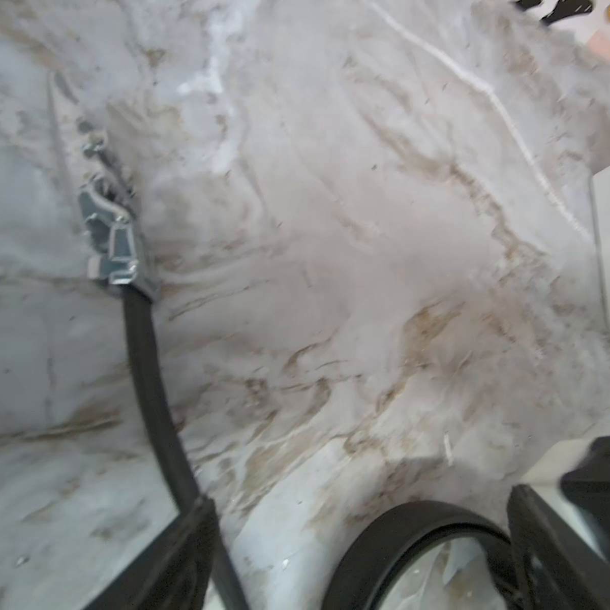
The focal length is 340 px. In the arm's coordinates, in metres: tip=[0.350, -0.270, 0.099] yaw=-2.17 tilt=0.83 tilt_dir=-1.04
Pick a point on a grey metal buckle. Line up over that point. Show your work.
Grey metal buckle: at (111, 248)
Where the gripper would land: (278, 469)
Error right in the picture ≈ -0.079 m
Error up in the picture ≈ 0.087 m
Picture right, in the arm's axes = (cos(yaw), sin(yaw)) = (cos(-2.17), sin(-2.17)) = (-0.564, -0.826)
Picture up, in the arm's axes = (-sin(yaw), cos(yaw)) = (0.826, -0.564)
Move = error right * picture right + error up * picture up = -0.079 * (-0.564, -0.826) + 0.087 * (0.826, -0.564) = (0.116, 0.016) m
Target = tip + move = (0.350, -0.270) + (0.116, 0.016) = (0.466, -0.254) m
Length of the move = sqrt(0.116^2 + 0.016^2) = 0.117 m
Lined up before the move (within 0.02 m)? 0.117 >= 0.02, so no
